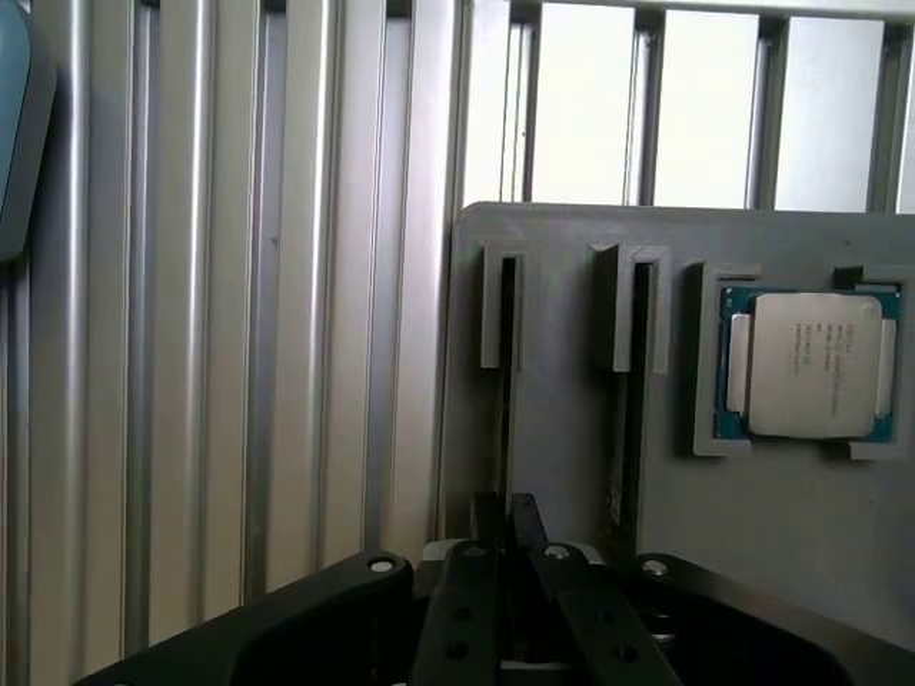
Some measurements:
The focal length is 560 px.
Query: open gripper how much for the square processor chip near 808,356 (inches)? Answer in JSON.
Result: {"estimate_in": 2.0}
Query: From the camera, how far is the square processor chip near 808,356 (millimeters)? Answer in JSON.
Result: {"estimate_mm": 162}
